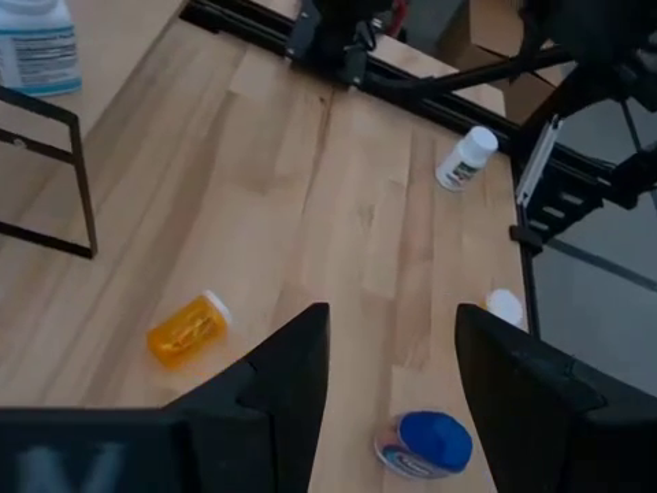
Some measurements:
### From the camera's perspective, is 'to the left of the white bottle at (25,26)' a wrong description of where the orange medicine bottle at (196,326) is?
yes

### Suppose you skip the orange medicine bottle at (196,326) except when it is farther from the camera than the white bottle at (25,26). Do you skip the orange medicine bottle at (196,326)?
no

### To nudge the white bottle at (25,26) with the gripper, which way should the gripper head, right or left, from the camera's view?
left

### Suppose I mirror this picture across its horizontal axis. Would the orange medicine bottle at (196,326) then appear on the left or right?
left

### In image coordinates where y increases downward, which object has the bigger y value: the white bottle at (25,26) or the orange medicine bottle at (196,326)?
the orange medicine bottle

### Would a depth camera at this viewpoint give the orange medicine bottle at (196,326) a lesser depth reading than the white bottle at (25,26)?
no

